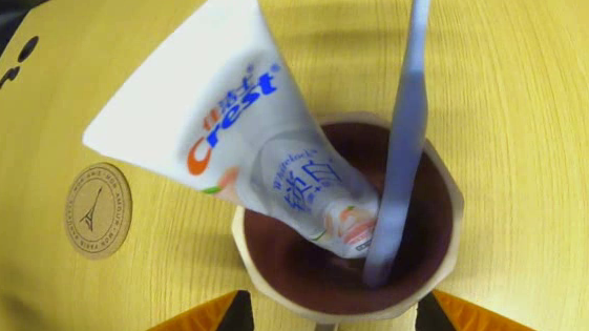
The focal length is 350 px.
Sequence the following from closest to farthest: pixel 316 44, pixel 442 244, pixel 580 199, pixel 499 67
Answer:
pixel 442 244 < pixel 580 199 < pixel 499 67 < pixel 316 44

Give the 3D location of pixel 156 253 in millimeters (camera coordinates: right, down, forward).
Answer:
(-100, 73, 223)

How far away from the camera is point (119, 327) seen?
215 mm

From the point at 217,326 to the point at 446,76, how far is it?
212 millimetres

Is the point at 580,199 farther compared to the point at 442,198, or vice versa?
the point at 580,199

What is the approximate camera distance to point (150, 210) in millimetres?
234

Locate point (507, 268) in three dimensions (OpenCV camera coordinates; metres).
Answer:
(0.123, 0.071, 0.161)

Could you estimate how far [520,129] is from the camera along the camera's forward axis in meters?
0.181

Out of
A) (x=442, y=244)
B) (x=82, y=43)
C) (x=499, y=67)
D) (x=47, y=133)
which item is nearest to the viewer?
(x=442, y=244)

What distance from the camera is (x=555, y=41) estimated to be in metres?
0.187

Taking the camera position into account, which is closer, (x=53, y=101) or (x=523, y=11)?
(x=523, y=11)

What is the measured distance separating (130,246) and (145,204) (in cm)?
3.9

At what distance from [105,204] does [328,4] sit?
0.261m

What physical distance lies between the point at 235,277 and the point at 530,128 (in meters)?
0.221

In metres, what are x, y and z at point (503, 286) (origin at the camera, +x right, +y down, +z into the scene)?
(0.120, 0.083, 0.159)

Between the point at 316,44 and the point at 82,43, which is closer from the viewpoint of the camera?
the point at 316,44

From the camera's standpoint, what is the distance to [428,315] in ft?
0.397

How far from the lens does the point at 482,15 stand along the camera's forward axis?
0.686 ft

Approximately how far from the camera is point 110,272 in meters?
0.229

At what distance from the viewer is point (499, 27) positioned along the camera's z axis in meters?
0.203

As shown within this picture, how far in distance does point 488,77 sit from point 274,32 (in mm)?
169

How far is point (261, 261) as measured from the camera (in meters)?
0.112
